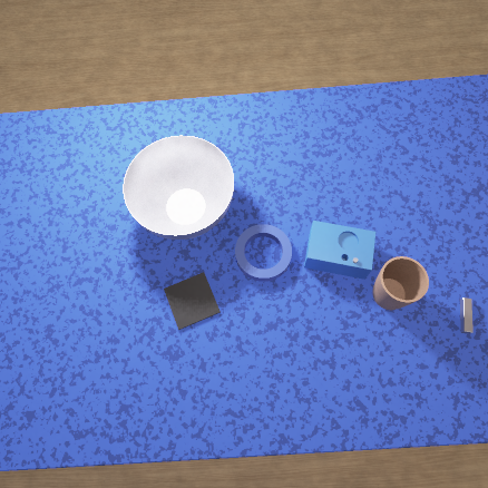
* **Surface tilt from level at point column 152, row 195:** 46 degrees
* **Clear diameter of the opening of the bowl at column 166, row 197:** 211 millimetres
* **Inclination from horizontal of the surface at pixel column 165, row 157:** 64 degrees
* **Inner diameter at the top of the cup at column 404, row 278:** 73 millimetres
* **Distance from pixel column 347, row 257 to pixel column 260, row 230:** 177 millimetres
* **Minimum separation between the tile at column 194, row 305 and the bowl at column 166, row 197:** 75 millimetres
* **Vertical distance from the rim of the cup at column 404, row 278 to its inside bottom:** 98 millimetres
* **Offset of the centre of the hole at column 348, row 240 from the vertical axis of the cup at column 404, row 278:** 117 millimetres
